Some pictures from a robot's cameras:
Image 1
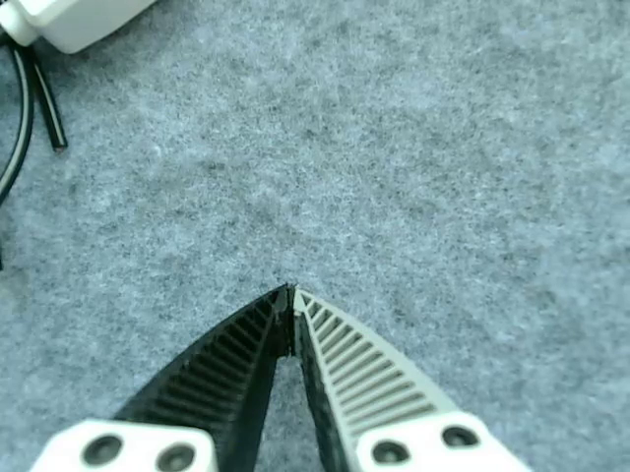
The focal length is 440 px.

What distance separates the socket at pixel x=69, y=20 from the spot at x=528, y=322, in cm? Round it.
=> 15cm
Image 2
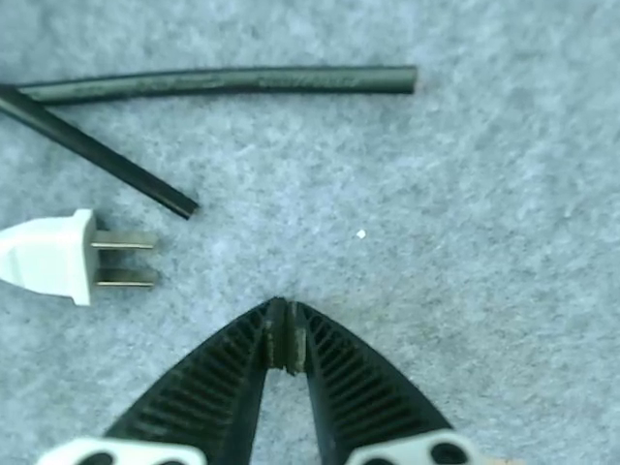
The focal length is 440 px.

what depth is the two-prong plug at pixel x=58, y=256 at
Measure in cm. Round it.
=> 10cm
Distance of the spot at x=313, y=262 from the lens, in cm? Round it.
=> 12cm
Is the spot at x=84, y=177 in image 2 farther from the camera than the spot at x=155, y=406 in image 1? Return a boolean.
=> true
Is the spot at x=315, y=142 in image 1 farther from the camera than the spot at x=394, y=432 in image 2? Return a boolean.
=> true
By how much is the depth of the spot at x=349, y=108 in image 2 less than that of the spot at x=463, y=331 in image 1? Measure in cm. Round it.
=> 3cm
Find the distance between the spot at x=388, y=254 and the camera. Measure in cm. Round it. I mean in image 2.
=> 12cm
